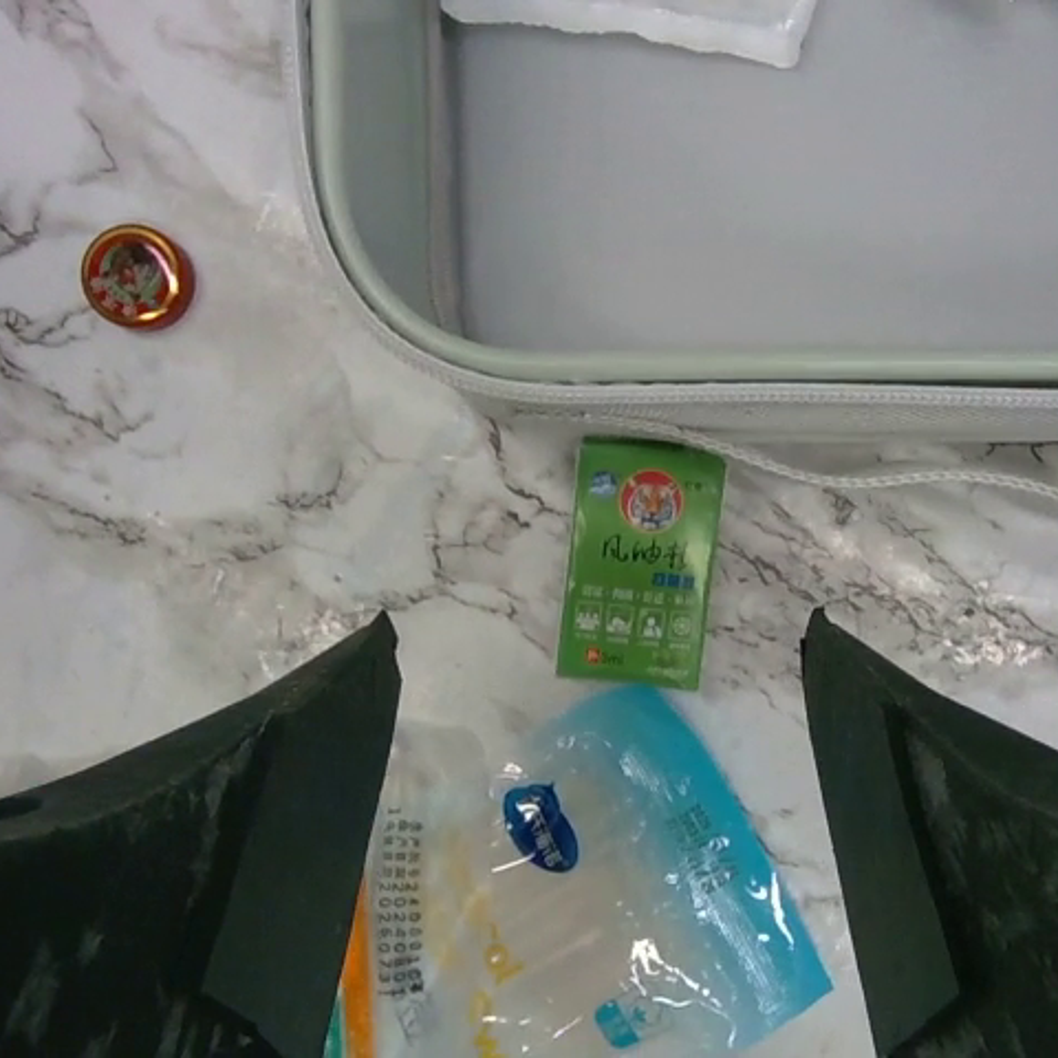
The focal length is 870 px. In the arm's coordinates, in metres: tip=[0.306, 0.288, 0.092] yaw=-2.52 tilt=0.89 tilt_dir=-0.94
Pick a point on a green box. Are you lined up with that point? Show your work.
Green box: at (644, 494)
Where the gripper would land if lowered straight down: (609, 621)
Error right in the picture ≈ 0.009 m
Error up in the picture ≈ 0.031 m
Picture right, in the arm's axes = (cos(yaw), sin(yaw)) = (cos(-2.52), sin(-2.52)) = (-0.813, -0.582)
Picture up, in the arm's axes = (-sin(yaw), cos(yaw)) = (0.582, -0.813)
Move = error right × picture right + error up × picture up = 0.009 × (-0.813, -0.582) + 0.031 × (0.582, -0.813) = (0.011, -0.030) m
Target = tip + move = (0.306, 0.288) + (0.011, -0.030) = (0.317, 0.258) m
Length of the move = √(0.011² + (-0.030)²) = 0.032 m
Lined up (within 0.02 m)? 0.032 ≥ 0.02, so no
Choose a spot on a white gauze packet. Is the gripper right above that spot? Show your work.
White gauze packet: at (763, 31)
Where the gripper would land if lowered straight down: (609, 621)
Error right in the picture ≈ 0.039 m
Error up in the picture ≈ 0.143 m
Picture right, in the arm's axes = (cos(yaw), sin(yaw)) = (cos(-2.52), sin(-2.52)) = (-0.813, -0.582)
Picture up, in the arm's axes = (-sin(yaw), cos(yaw)) = (0.582, -0.813)
Move = error right × picture right + error up × picture up = 0.039 × (-0.813, -0.582) + 0.143 × (0.582, -0.813) = (0.052, -0.139) m
Target = tip + move = (0.306, 0.288) + (0.052, -0.139) = (0.358, 0.149) m
Length of the move = √(0.052² + (-0.139)²) = 0.148 m
Lined up (within 0.02 m)? 0.148 ≥ 0.02, so no
